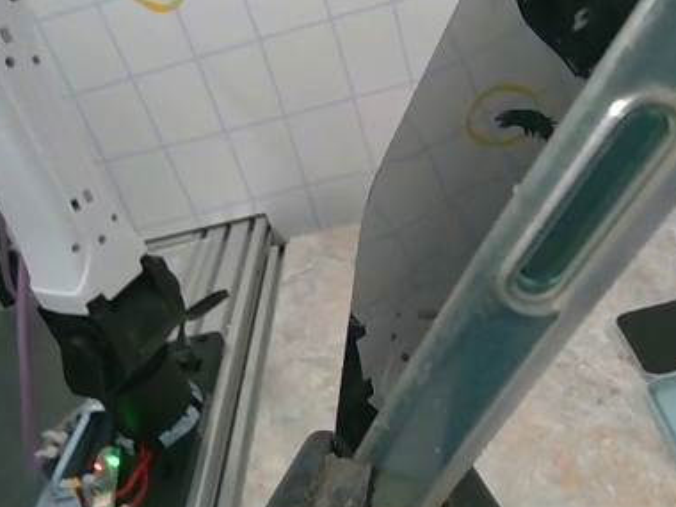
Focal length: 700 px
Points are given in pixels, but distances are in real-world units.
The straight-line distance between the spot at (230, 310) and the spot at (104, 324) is 228 mm.
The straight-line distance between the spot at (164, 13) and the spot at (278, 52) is 119 mm.
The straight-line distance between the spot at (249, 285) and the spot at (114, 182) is 224 mm.
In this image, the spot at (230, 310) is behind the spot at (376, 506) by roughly 601 mm.
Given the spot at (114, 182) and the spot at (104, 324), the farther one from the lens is the spot at (114, 182).
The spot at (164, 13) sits 694 mm from the camera.
